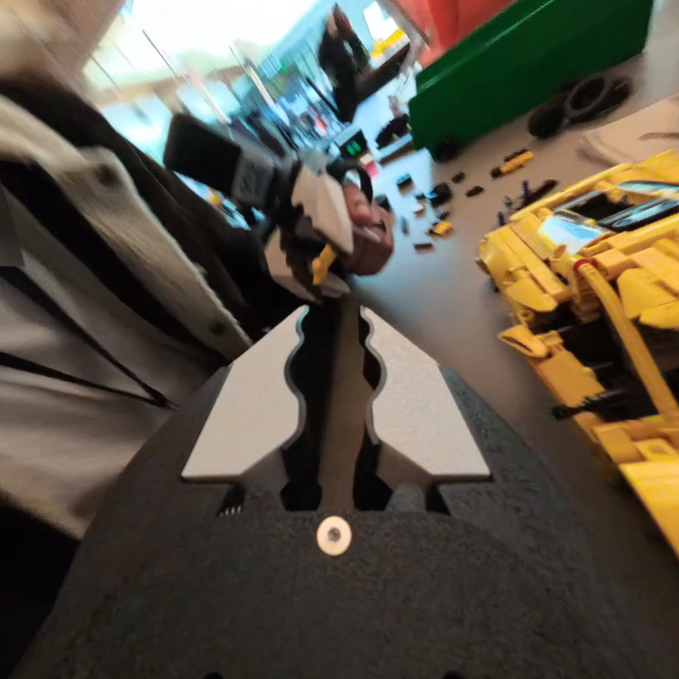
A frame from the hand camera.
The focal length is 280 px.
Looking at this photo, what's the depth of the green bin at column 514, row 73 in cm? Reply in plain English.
The depth at the green bin at column 514, row 73 is 38.2 cm.
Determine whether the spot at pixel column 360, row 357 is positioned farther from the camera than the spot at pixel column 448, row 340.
Yes
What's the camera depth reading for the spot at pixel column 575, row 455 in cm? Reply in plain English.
Looking through the camera, the spot at pixel column 575, row 455 is about 14.0 cm away.
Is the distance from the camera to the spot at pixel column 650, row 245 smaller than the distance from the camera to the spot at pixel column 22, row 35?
Yes
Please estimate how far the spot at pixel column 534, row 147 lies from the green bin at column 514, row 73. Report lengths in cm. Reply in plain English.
The straight-line distance between the spot at pixel column 534, row 147 and the green bin at column 514, row 73 is 13.0 cm.
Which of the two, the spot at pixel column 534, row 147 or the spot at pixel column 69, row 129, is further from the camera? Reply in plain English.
Depth comparison of the spot at pixel column 534, row 147 and the spot at pixel column 69, row 129: the farther is the spot at pixel column 534, row 147.
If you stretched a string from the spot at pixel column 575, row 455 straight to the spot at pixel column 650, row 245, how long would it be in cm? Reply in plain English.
From the spot at pixel column 575, row 455 to the spot at pixel column 650, row 245 it is 9.9 cm.
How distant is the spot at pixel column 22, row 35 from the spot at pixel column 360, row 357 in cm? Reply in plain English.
The distance separating the spot at pixel column 360, row 357 and the spot at pixel column 22, row 35 is roughly 604.3 cm.
